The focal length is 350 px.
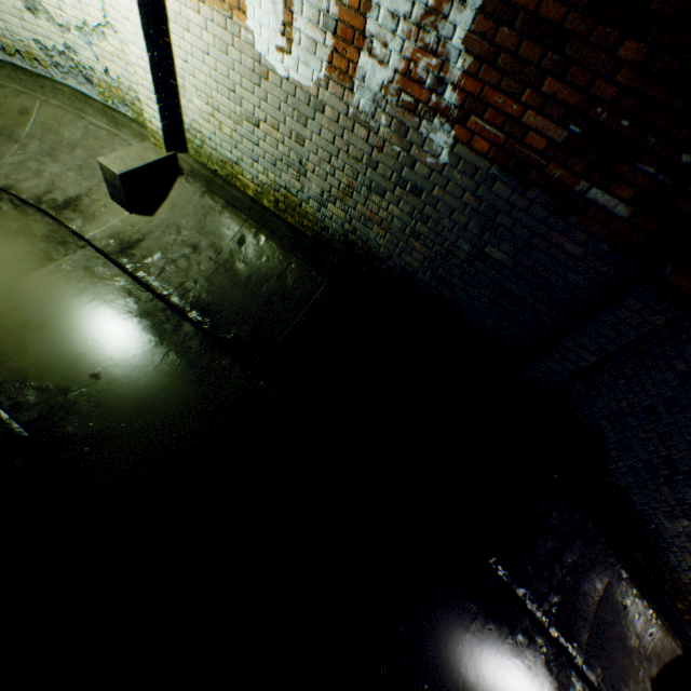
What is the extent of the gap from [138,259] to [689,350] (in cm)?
527

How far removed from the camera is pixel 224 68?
3.27 meters

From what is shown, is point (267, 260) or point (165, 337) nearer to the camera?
point (165, 337)

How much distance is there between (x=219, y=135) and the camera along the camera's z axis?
3842 millimetres

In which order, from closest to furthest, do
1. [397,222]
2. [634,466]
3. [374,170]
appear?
[374,170] → [397,222] → [634,466]

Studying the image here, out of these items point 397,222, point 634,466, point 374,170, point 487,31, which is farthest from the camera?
point 634,466

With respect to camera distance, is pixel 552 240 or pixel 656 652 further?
pixel 656 652

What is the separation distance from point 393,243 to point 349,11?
1.74 meters

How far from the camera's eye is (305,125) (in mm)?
3178

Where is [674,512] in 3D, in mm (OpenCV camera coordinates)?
(3481, 1766, 3658)

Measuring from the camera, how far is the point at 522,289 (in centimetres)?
303

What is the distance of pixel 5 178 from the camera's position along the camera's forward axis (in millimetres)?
4160

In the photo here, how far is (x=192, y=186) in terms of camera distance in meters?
4.37

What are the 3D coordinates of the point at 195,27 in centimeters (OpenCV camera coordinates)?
(-136, -290, 315)

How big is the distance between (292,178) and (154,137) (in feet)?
6.32

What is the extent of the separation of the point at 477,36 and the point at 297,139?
5.79 feet

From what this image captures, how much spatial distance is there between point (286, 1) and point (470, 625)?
18.2ft

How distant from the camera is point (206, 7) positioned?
9.73 feet

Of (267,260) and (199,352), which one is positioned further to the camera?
(267,260)

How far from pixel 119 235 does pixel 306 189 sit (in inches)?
92.3

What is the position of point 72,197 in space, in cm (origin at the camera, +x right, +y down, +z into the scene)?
(-335, -182, 424)

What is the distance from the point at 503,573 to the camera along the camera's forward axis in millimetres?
3578

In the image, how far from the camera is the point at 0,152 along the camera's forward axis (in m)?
4.31
